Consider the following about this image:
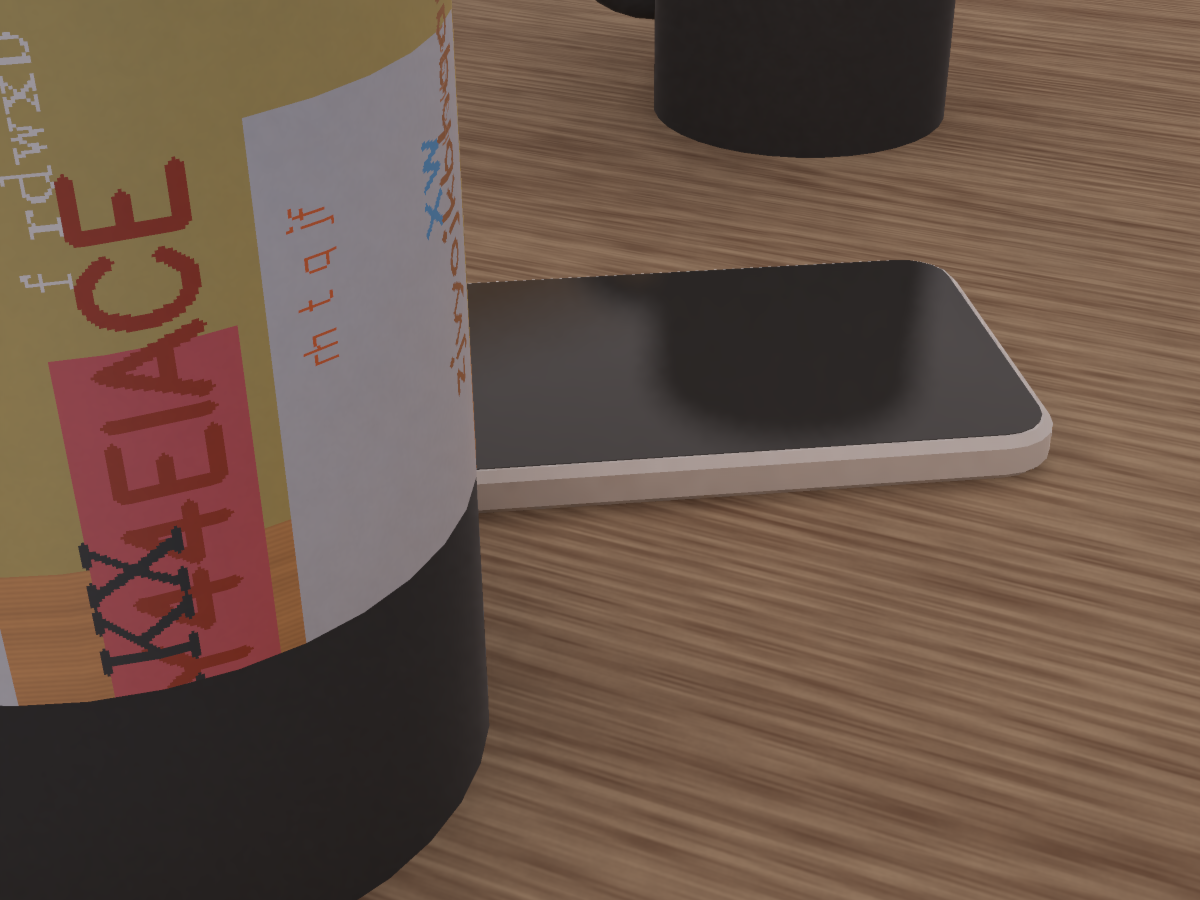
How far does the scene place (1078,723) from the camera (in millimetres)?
226

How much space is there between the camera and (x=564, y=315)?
316mm

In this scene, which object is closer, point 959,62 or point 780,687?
point 780,687

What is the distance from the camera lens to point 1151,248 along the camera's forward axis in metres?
0.36

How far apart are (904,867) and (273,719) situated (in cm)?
7.9

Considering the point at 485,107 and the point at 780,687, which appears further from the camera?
the point at 485,107

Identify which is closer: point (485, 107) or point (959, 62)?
point (485, 107)

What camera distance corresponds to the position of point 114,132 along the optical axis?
142 mm

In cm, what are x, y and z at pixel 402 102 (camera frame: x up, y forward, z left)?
(3.4, 16.4, 1.9)

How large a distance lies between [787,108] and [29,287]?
0.28m

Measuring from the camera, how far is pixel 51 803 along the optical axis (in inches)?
6.90

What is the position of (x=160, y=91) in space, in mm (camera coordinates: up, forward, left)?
(31, 142, 37)

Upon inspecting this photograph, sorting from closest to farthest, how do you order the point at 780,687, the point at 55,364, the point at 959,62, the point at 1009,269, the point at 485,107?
the point at 55,364
the point at 780,687
the point at 1009,269
the point at 485,107
the point at 959,62

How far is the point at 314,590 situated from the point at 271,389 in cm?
2.5

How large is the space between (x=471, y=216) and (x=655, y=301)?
0.244 ft

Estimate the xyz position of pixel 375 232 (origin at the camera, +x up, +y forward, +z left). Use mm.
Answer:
(22, 164, 22)

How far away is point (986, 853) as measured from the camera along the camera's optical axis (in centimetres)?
20.5

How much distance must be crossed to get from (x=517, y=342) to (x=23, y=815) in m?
0.15

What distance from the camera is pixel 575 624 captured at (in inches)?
9.68

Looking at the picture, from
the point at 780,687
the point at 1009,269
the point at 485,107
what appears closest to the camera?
the point at 780,687

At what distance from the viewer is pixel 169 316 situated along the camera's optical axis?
0.497ft

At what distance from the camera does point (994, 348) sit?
30.3cm

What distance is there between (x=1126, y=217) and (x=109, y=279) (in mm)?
282
